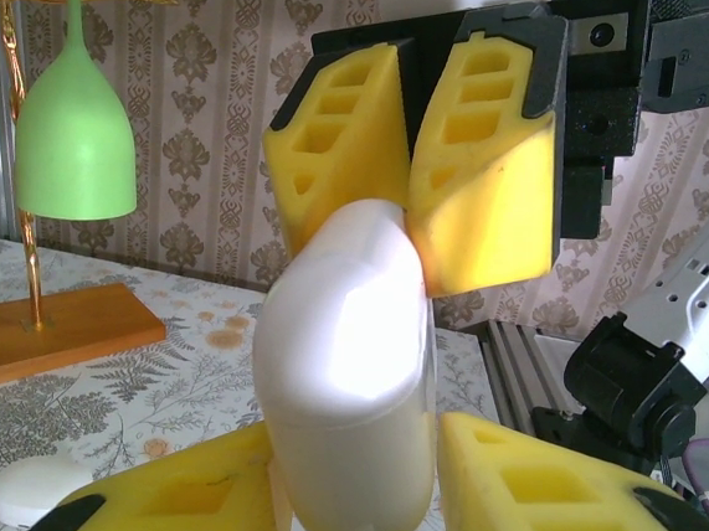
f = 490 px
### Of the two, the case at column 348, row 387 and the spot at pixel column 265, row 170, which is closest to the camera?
the case at column 348, row 387

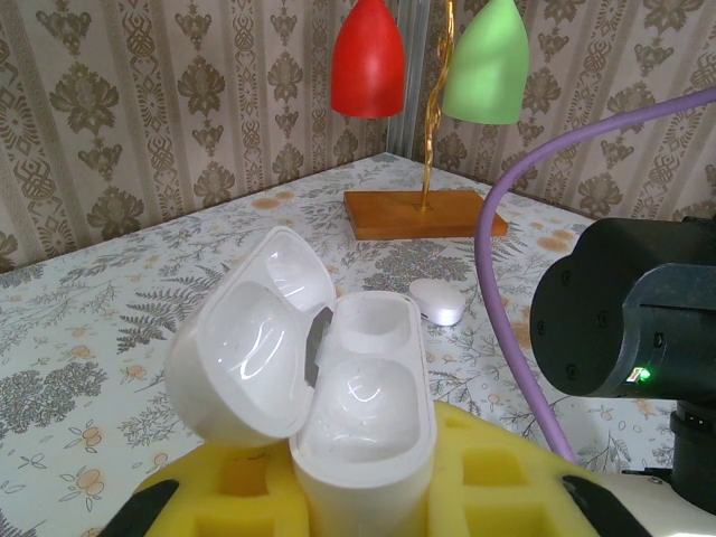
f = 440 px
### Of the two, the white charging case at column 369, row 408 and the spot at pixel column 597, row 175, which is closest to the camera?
the white charging case at column 369, row 408

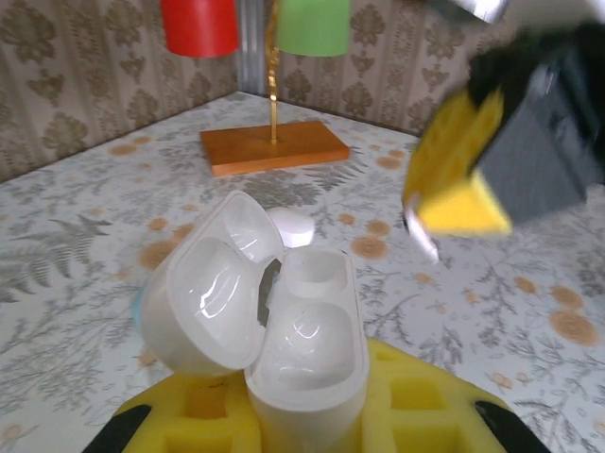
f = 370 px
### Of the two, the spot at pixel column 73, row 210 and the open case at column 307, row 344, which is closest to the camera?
the open case at column 307, row 344

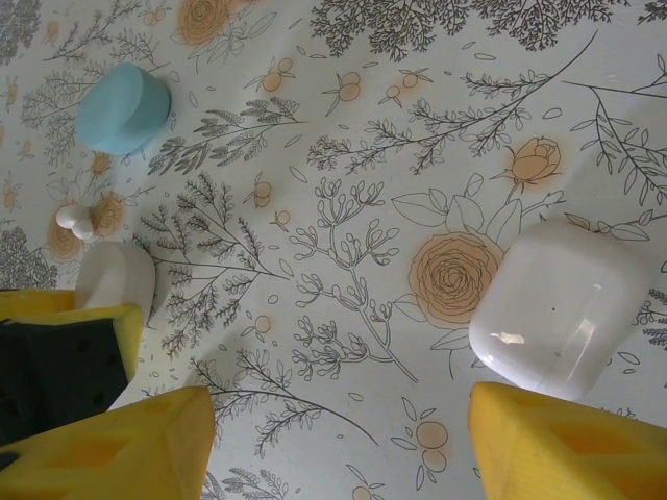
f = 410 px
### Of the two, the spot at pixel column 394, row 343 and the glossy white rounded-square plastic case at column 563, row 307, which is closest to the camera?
the glossy white rounded-square plastic case at column 563, row 307

